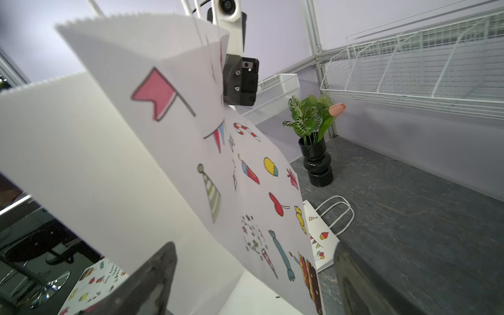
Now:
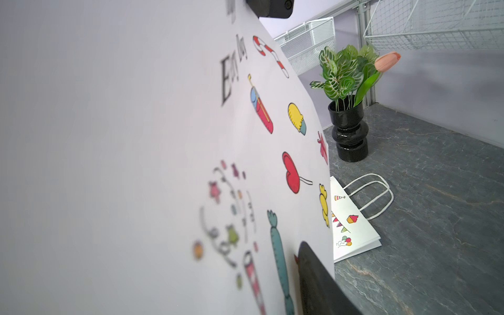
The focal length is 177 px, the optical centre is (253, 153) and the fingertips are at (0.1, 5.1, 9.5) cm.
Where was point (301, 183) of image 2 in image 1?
[283, 209]
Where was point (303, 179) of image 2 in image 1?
[284, 206]
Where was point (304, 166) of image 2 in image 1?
[282, 197]
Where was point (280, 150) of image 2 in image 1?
[266, 192]
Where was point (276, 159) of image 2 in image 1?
[265, 199]
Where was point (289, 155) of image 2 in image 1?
[271, 194]
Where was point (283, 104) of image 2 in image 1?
[260, 161]
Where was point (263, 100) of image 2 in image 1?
[249, 165]
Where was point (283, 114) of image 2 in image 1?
[261, 168]
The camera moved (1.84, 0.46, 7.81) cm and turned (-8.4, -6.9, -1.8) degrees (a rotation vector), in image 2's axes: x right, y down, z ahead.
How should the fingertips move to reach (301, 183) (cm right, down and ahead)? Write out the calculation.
Match in image 1: (283, 209)
Lens distortion: small
With the camera's turn undone = (283, 209) rotated by (8.4, 6.9, 1.8) degrees = (303, 184)
Disparity in x = 303 - 301 = 2 px, too small to triangulate
Estimated depth ≈ 13.3 cm
Right of the camera ≈ 3.6 cm
Down from the camera ≈ 2.1 cm
Offset = (right, down, depth) - fingertips = (3.6, 2.1, 13.3) - (0.1, 5.1, 9.5) = (3.5, -3.0, 3.8) cm
Is that point where the fingertips would close? no
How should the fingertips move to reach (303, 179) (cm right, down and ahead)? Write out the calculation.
Match in image 1: (284, 206)
Lens distortion: small
With the camera's turn undone = (284, 206) rotated by (8.4, 6.9, 1.8) degrees = (304, 181)
Disparity in y = 181 - 179 = 2 px, too small to triangulate
Estimated depth ≈ 13.9 cm
Right of the camera = (x - centre x) · depth / focal length = (303 - 253) · 13.9 / 177 = 3.9 cm
Down from the camera = (y - centre y) · depth / focal length = (179 - 153) · 13.9 / 177 = 2.0 cm
Offset = (right, down, depth) - fingertips = (3.9, 2.0, 13.9) - (0.1, 5.1, 9.5) = (3.8, -3.1, 4.4) cm
Is that point where the fingertips would close? no
